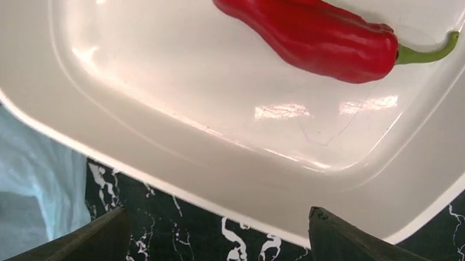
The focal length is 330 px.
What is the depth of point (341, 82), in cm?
26.9
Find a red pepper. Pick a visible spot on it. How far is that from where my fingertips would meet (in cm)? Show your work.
Where the fingertips would meet: pixel (205, 210), depth ≈ 14.9 cm
Red pepper: pixel (347, 49), depth ≈ 22.0 cm
Ahead = object depth - fingertip depth = 22.0 - 14.9 = 7.1 cm
Right of the fingertips ≈ 9.1 cm
Down from the fingertips ≈ -9.9 cm
Distance = √(ahead² + right² + down²) = √(7.1² + 9.1² + (-9.9)²) = 15.2 cm
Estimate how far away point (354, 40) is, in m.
0.217
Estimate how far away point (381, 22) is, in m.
0.243
